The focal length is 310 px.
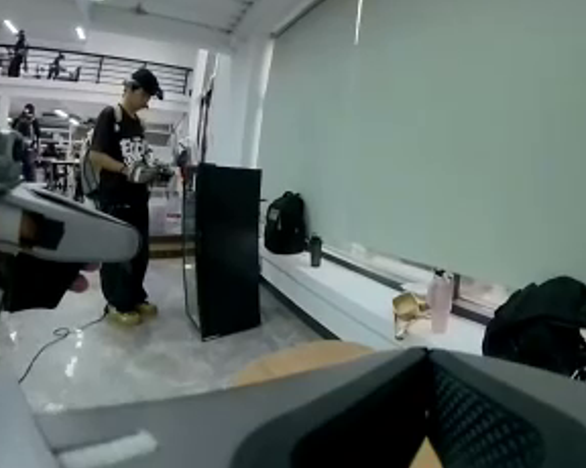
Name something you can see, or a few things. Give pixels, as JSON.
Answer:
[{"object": "person", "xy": [125, 194]}]

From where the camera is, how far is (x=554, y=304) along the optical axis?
2.103ft

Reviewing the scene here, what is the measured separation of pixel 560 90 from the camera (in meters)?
0.701

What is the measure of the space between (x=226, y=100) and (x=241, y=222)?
269.9cm

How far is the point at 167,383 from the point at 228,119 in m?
3.149

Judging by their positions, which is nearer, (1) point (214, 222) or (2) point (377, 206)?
(2) point (377, 206)

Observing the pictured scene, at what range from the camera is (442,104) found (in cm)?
119.9

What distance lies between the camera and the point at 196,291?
6.527 ft

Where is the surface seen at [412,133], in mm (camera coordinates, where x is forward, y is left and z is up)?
(1390, -559, 503)

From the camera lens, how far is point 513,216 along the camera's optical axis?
930 mm

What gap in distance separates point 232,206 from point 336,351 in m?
1.177

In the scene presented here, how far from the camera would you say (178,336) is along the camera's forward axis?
2073 mm

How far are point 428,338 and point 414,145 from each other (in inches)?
35.91

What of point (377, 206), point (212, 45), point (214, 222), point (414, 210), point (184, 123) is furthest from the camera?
point (184, 123)

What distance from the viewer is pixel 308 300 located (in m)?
2.111

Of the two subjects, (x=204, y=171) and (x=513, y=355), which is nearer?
(x=513, y=355)

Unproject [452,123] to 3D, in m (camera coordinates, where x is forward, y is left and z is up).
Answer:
(1.156, -0.665, 0.492)

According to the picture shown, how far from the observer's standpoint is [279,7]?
105.16 inches
